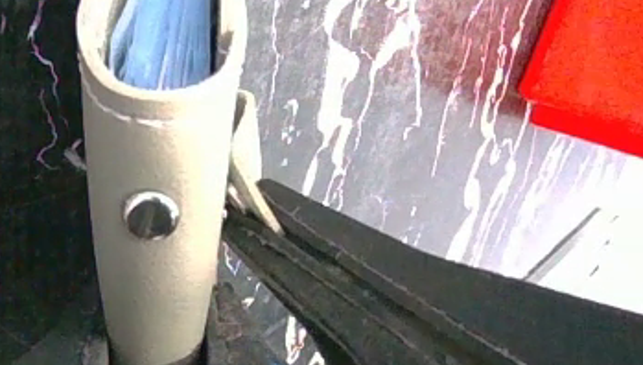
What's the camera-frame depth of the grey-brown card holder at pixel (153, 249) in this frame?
3.7 in
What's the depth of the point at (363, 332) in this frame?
5.3 in
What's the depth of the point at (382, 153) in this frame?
10.5 in
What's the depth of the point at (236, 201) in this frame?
6.0 in
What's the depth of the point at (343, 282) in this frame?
5.5 in
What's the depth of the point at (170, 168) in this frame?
3.4 in
